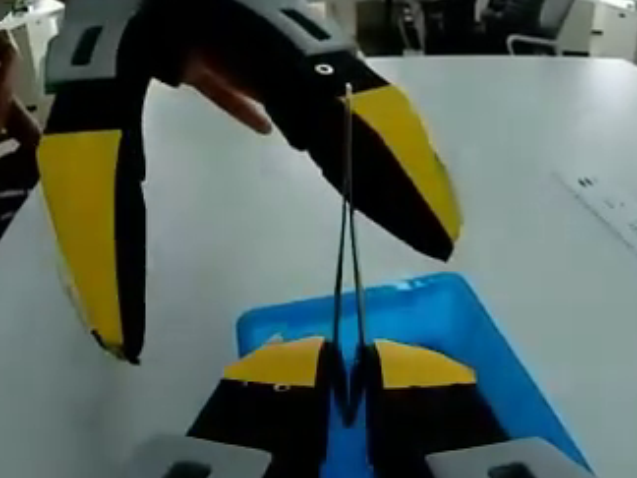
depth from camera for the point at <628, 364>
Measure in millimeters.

206 mm.

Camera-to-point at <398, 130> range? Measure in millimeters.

103 mm.

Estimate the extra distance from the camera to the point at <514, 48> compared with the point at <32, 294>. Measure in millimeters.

1483 mm.

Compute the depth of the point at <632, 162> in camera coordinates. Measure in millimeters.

392 mm.

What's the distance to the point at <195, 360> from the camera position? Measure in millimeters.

242 mm.

